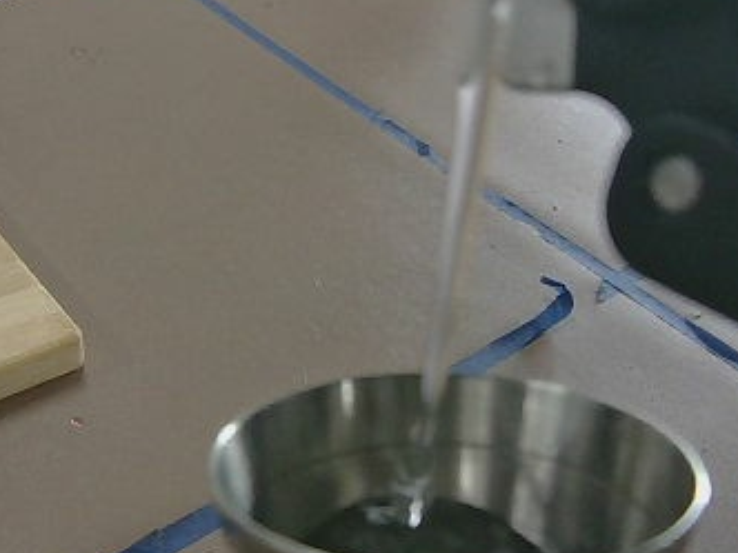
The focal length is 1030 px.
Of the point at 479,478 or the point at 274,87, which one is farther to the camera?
the point at 274,87

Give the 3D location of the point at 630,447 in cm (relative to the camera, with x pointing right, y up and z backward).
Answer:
(4.8, -3.2, -19.4)

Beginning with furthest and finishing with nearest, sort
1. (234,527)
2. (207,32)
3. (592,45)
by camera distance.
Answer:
(207,32) > (234,527) > (592,45)

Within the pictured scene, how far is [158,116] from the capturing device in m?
0.555

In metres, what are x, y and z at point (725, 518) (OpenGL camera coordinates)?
(0.132, -0.090, -0.391)

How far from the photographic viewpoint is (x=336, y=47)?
0.653 m

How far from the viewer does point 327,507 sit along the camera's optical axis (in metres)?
0.193

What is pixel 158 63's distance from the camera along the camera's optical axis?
0.602m

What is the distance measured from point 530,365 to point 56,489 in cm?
19.9

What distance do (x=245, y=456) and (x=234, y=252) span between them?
0.291m

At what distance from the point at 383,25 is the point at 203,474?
0.406 metres

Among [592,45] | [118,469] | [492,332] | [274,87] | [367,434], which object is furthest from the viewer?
[274,87]

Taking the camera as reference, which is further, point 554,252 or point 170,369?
point 554,252

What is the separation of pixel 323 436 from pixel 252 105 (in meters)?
0.407

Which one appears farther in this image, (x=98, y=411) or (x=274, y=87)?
(x=274, y=87)

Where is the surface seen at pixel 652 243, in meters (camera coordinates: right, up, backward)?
(0.025, 0.003, -0.094)

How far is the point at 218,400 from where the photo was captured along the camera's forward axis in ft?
1.307

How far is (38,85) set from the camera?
561 millimetres

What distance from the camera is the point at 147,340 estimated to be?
16.48 inches

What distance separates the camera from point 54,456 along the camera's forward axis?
1.201 feet

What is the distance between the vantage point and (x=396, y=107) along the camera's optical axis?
1.982ft

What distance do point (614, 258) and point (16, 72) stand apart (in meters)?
0.340

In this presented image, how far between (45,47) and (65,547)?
35.3cm
